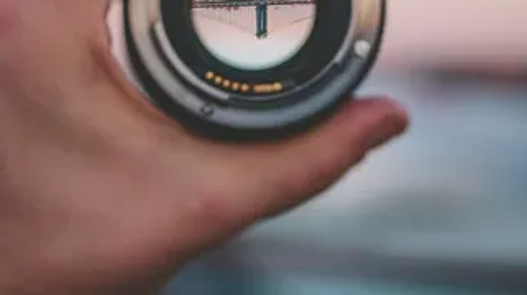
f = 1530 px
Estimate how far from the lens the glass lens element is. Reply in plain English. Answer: The camera is 38.5 centimetres from the glass lens element.
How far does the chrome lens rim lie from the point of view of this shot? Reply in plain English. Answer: Somewhere near 36.5 centimetres.
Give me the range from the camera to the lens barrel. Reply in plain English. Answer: The depth is 38.5 centimetres.
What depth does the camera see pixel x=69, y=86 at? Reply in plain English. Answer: Around 32.1 centimetres.
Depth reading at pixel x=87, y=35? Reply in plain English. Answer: That's 32.4 centimetres.
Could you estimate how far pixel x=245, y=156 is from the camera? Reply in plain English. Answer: I'd say 33.9 centimetres.
